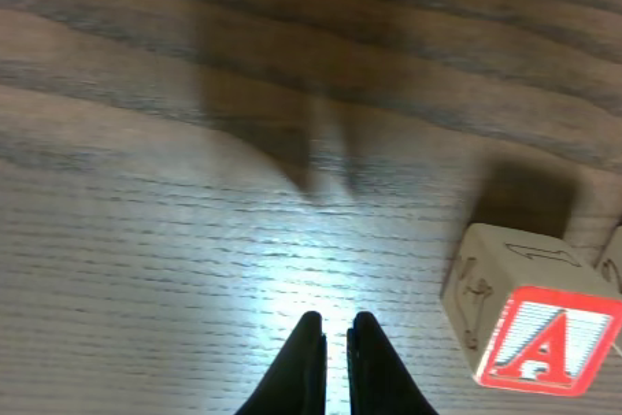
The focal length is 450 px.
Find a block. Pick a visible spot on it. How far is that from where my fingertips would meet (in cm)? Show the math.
Where the fingertips would meet: pixel (329, 337), depth ~ 9.5 cm
Block: pixel (536, 311), depth ~ 9.9 cm
Ahead = object depth - fingertip depth = 9.9 - 9.5 = 0.4 cm
Right of the fingertips ~ 4.6 cm
Down from the fingertips ~ -0.4 cm
Straight-line distance = sqrt(ahead**2 + right**2 + down**2) = sqrt(0.4**2 + 4.6**2 + (-0.4)**2) = 4.6 cm
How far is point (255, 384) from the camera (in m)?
0.140
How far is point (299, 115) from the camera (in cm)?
10.9
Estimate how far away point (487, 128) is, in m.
0.114
